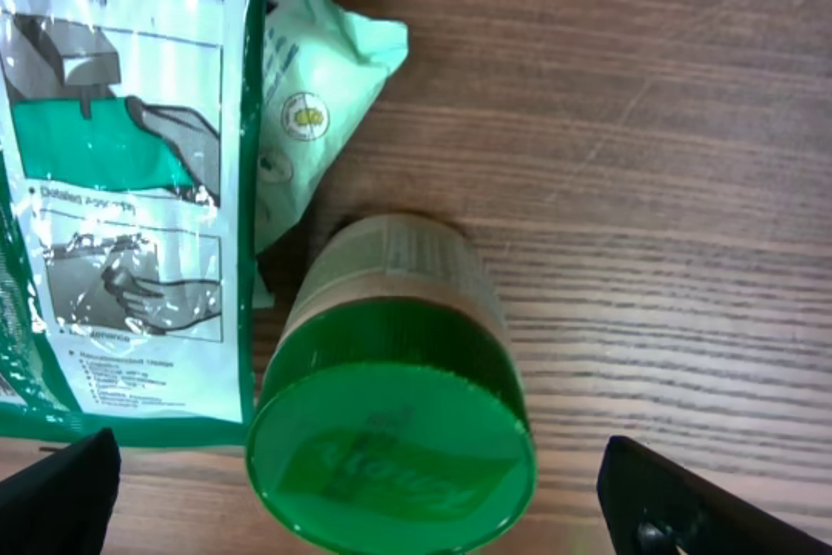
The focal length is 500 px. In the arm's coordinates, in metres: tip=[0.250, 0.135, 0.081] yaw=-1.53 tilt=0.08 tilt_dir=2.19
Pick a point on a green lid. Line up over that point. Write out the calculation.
Green lid: pixel (395, 440)
Where the gripper would land: (361, 422)
Error right in the picture ≈ 0.007 m
Error up in the picture ≈ -0.004 m
Picture right, in the arm's axes = (cos(yaw), sin(yaw)) = (cos(-1.53), sin(-1.53)) = (0.041, -0.999)
Picture up, in the arm's axes = (-sin(yaw), cos(yaw)) = (0.999, 0.041)
Move = error right × picture right + error up × picture up = 0.007 × (0.041, -0.999) + (-0.004) × (0.999, 0.041) = (-0.004, -0.007) m
New position = tip + move = (0.250, 0.135) + (-0.004, -0.007) = (0.246, 0.128) m
Length of the move = √((-0.004)² + (-0.007)²) = 0.008 m
Lined up to begin with (within 0.02 m)? 0.008 < 0.02, so yes
